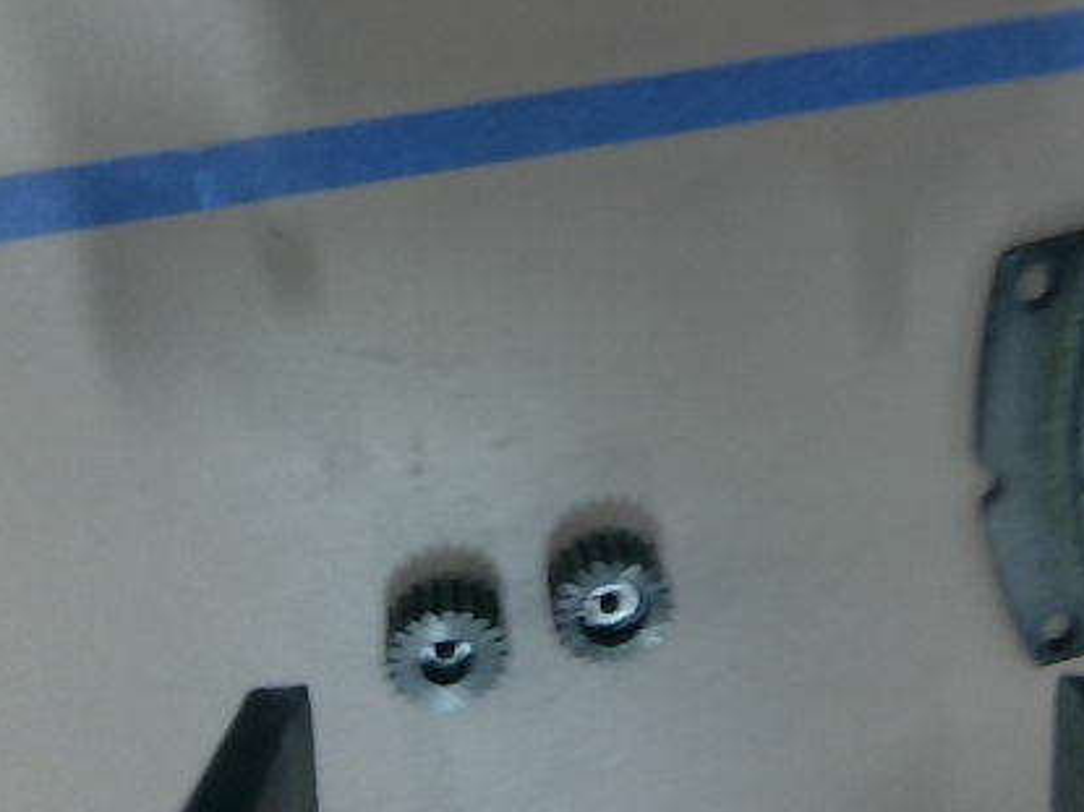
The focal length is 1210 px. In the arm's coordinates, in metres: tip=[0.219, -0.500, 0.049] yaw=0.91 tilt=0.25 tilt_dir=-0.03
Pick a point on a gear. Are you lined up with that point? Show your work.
Gear: pixel (612, 596)
Spot straight below the gripper: (602, 497)
Offset right in the picture ~ 0.001 m
Offset up in the picture ~ -0.019 m
Picture right, in the arm's axes = (cos(yaw), sin(yaw)) = (cos(0.91), sin(0.91)) = (0.614, 0.790)
Picture up, in the arm's axes = (-sin(yaw), cos(yaw)) = (-0.790, 0.614)
Move = offset right * picture right + offset up * picture up = 0.001 * (0.614, 0.790) + (-0.019) * (-0.790, 0.614) = (0.016, -0.011) m
Goal = tip + move = (0.219, -0.500) + (0.016, -0.011) = (0.235, -0.511) m
Distance to move = sqrt(0.016**2 + (-0.011)**2) = 0.019 m
Lined up (within 0.02 m)? 0.019 < 0.02, so yes
